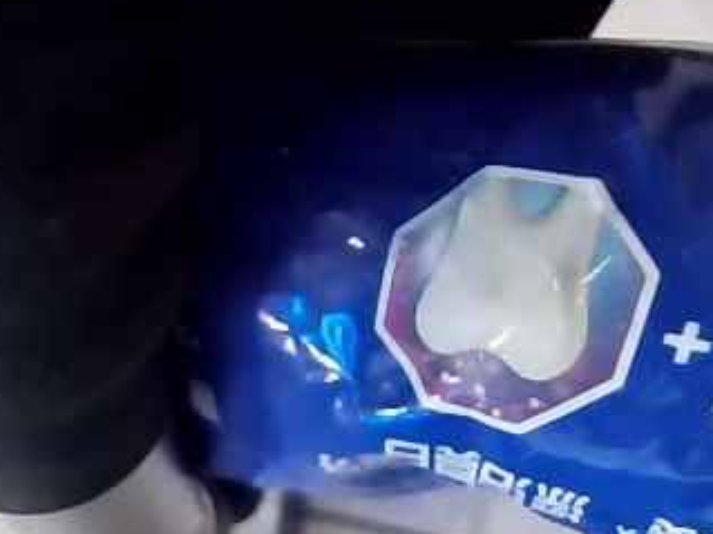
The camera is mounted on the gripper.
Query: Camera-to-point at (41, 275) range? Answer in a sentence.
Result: It's 5.8 cm away.
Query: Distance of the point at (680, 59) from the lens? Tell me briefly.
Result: Close to 7.7 cm.
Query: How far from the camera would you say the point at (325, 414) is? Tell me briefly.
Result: Around 8.2 cm.
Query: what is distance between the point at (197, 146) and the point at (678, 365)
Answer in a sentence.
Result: They're about 5.3 cm apart.
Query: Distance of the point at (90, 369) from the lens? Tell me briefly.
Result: 6.8 cm, roughly.
